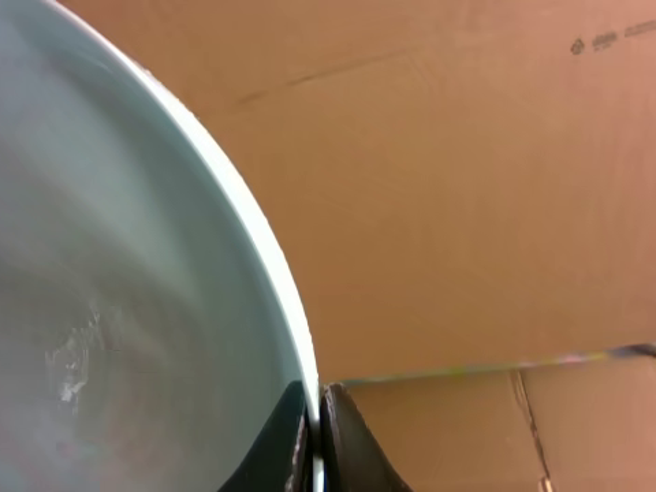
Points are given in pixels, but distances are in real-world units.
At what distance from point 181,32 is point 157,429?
413 mm

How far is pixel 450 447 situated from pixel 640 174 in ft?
2.341

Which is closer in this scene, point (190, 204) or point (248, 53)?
point (190, 204)

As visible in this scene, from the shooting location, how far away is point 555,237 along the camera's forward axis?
60.5 centimetres

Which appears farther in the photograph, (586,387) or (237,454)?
(586,387)

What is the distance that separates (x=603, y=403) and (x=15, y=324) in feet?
3.665

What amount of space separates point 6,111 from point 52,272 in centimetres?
4.5

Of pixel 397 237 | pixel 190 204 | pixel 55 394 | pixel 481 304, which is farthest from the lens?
pixel 481 304

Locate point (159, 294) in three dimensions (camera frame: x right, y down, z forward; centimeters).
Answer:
(-4.5, 1.3, 11.6)

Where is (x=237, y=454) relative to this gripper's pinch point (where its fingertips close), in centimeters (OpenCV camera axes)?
(-2.0, 1.9, 1.9)

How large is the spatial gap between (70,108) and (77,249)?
0.038 m

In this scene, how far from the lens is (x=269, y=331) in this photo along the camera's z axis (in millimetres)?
104

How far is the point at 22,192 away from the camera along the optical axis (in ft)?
0.393

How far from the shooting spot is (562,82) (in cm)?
45.8

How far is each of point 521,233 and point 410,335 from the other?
0.276 meters

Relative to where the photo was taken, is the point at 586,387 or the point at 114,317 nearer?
the point at 114,317

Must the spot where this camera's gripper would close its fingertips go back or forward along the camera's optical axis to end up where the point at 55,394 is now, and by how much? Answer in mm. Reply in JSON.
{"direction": "forward", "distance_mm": 37}

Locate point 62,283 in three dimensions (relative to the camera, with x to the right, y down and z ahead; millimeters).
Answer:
(-77, 11, 125)

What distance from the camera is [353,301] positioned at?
2.363 feet

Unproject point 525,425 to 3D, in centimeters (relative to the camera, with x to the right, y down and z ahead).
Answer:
(43.1, 39.2, 97.6)

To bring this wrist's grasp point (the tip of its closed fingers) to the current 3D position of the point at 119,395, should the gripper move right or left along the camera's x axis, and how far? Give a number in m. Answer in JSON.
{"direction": "left", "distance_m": 0.057}

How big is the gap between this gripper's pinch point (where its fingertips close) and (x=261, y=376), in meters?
0.018

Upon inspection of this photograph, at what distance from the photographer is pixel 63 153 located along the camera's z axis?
4.39 inches

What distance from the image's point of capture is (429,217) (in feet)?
1.938

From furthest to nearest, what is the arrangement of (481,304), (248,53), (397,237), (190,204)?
1. (481,304)
2. (397,237)
3. (248,53)
4. (190,204)

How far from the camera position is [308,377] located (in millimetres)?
96

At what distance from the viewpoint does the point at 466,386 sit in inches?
42.38
